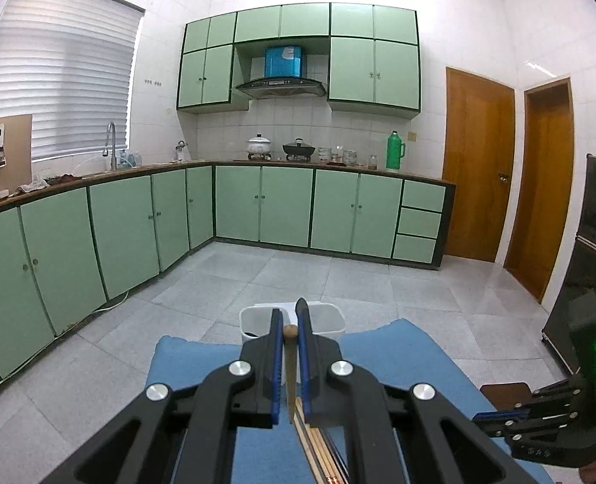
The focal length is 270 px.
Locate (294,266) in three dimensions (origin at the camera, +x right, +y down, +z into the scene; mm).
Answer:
(-29, 196, 2099)

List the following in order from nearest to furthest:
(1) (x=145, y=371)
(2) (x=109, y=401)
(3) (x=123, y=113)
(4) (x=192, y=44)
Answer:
(2) (x=109, y=401) < (1) (x=145, y=371) < (3) (x=123, y=113) < (4) (x=192, y=44)

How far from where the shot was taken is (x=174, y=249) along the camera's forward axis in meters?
1.869

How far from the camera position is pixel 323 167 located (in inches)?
83.24

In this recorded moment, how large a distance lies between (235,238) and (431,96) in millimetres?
2466

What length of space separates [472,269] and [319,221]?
1631mm

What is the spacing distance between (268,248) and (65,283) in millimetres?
1767

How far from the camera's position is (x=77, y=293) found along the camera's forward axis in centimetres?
102.5

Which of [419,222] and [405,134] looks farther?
[405,134]

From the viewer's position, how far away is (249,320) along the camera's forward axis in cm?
36.9

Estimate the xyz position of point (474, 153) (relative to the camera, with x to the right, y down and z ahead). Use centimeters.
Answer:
(184.9, -94.5, 222.4)

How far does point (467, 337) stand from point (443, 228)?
1.051 meters

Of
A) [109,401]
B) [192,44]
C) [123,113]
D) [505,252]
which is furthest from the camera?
[505,252]

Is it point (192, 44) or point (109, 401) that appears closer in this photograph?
point (109, 401)

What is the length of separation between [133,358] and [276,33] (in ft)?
8.812

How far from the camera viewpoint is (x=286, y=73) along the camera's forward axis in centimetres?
214.4

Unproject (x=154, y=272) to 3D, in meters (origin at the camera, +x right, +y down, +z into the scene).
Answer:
(-0.994, 0.207, 1.650)

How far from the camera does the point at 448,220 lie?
1983 millimetres

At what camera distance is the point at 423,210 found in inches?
79.35

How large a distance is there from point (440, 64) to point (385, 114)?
3.047 feet

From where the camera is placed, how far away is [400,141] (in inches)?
77.65

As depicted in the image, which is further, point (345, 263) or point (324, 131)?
point (324, 131)

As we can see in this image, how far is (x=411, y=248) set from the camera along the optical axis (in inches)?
84.16
